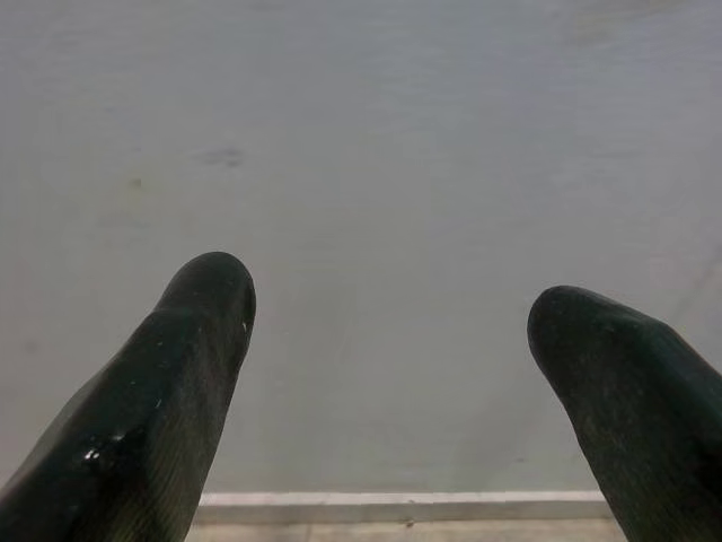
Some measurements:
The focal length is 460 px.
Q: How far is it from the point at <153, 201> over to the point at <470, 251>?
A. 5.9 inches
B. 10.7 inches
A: B
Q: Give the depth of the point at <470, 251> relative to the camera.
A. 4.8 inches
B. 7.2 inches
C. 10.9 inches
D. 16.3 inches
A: D
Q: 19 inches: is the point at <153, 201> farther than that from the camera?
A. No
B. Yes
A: A
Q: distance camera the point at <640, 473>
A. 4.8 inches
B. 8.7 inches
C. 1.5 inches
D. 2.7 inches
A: D
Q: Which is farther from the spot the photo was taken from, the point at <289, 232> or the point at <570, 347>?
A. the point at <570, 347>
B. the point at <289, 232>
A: B
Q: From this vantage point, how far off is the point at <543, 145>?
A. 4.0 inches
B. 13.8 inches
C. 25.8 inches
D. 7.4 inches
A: B
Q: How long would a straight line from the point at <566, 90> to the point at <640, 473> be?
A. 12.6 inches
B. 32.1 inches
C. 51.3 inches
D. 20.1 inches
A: A
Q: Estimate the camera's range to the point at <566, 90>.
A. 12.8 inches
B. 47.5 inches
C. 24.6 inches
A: A
